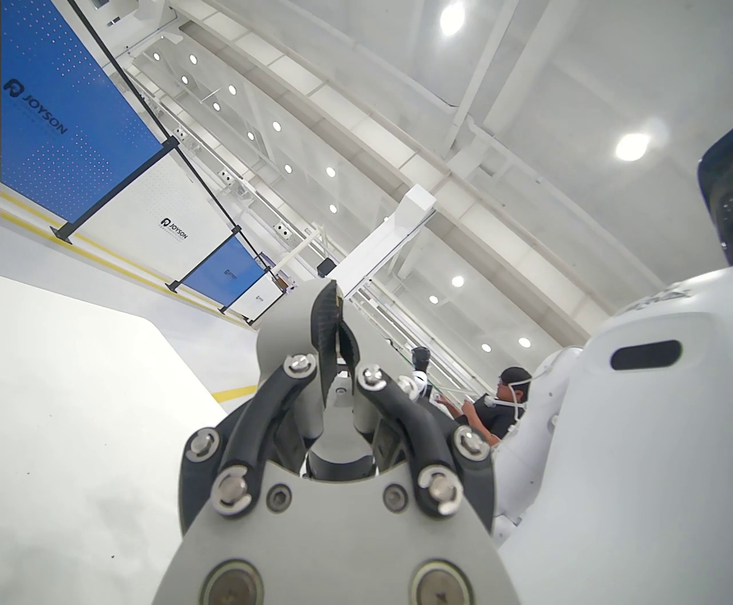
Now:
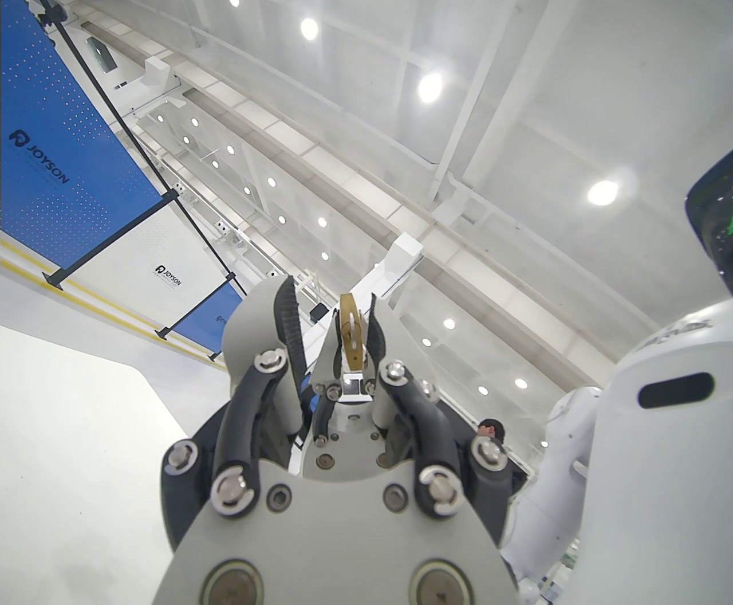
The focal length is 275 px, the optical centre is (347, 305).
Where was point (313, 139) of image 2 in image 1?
[321, 76]
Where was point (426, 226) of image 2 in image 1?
[441, 177]
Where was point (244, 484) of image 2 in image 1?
on the gripper
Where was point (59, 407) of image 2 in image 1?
[80, 357]
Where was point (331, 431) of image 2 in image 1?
moved
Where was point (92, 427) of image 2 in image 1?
[112, 374]
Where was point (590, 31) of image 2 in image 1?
out of view
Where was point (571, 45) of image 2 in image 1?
out of view
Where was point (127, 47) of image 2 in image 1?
out of view
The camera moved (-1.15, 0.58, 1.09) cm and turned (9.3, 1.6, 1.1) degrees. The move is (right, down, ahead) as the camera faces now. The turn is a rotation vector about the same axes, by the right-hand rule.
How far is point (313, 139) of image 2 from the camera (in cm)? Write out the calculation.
Match in image 1: (321, 76)
Lens distortion: too large to triangulate
Depth ≈ 582.5 cm
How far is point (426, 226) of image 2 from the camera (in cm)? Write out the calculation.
Match in image 1: (441, 177)
Lens distortion: small
Corrected for the turn = (441, 177) rotated by (-9.3, -1.6, -1.1) degrees = (425, 227)
Parallax in x = 425 - 426 = -1 px, too small to triangulate
Depth ≈ 519.0 cm
